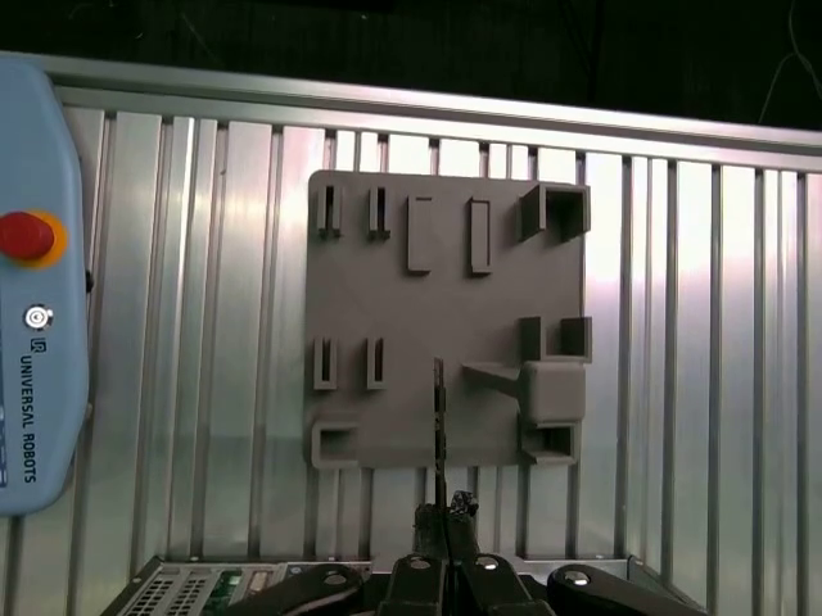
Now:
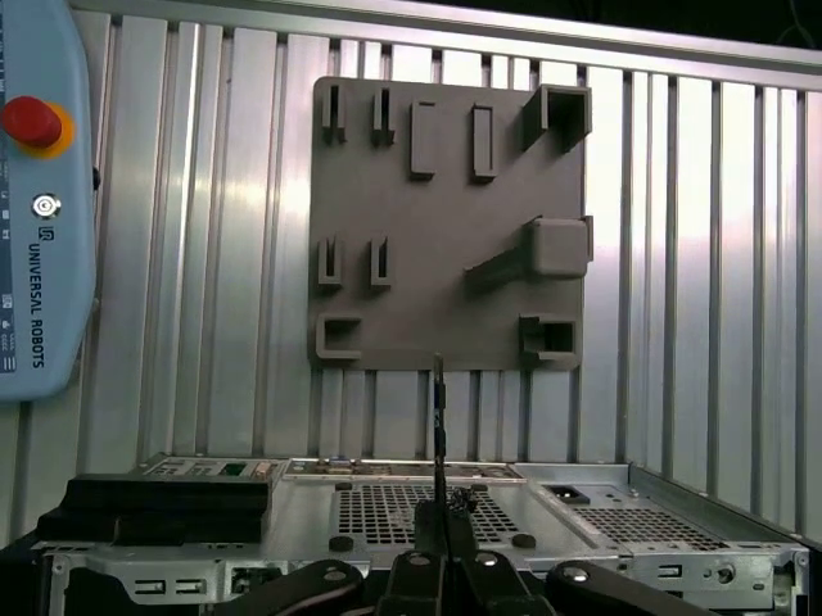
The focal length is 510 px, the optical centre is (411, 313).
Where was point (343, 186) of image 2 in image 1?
[339, 281]
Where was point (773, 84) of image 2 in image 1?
[773, 166]
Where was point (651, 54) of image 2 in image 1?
[651, 138]
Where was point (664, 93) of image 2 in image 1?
[664, 176]
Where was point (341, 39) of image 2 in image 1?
[336, 129]
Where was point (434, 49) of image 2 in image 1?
[432, 137]
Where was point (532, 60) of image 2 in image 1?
[530, 147]
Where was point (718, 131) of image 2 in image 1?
[718, 214]
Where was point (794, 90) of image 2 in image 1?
[794, 172]
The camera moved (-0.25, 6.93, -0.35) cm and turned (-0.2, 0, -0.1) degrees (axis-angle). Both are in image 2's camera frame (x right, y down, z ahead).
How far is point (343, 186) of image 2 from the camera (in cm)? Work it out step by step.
Same point in image 1: (339, 281)
Lens distortion: small
Corrected for the turn = (339, 281) rotated by (0.2, 0, 0.1) degrees = (339, 279)
Shift in y = 279 - 186 = 93 px
Pixels from centre = 279 - 313 = -34 px
Depth = (focal length * move down - pixels from centre * move ahead) / shift = (510 * 6.93 - (-34) * (-0.35)) / 93 = (3534.3 - 11.9) / 93 = 3522.4 / 93 = 37.9 cm
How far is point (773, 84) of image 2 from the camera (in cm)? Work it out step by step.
Same point in image 1: (773, 166)
Lens distortion: small
Corrected for the turn = (773, 166) rotated by (0.2, 0, 0.1) degrees = (774, 165)
Shift in y = 165 - 84 = 81 px
Pixels from centre = 165 - 313 = -148 px
Depth = (focal length * move down - pixels from centre * move ahead) / shift = (510 * 6.93 - (-148) * (-0.35)) / 81 = (3534.3 - 51.8) / 81 = 3482.5 / 81 = 43.0 cm
